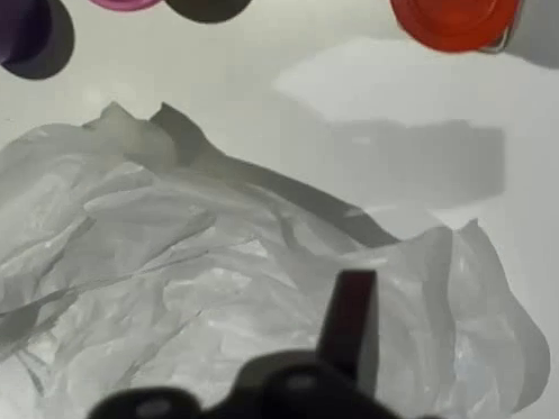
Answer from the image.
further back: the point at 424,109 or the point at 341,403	point at 424,109
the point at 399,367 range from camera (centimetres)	38.8
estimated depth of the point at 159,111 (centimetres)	42.2
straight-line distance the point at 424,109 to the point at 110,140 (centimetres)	14.4
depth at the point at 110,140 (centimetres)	39.9
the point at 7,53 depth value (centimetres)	41.1
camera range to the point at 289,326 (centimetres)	42.5
